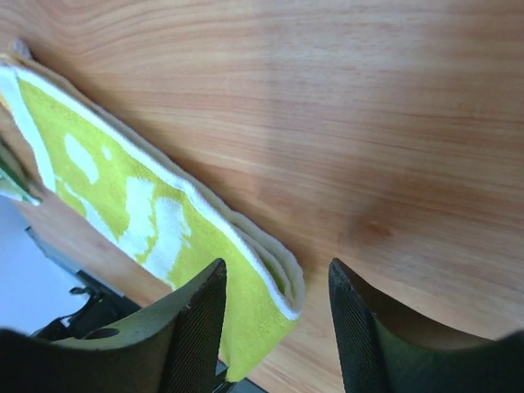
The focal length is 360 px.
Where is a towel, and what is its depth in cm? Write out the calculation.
Pixel: (150, 208)
Opposite edges: (10, 52), (280, 338)
Size in the image = √((280 − 10)² + (338 − 52)²) = 393 px
True size ≈ 22.7 cm
Distance from the camera = focal length × true size ÷ size in the image = 360 × 22.7 ÷ 393 = 20.8 cm
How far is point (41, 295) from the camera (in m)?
0.77
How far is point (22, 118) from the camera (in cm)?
23.3
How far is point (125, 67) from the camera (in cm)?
17.0
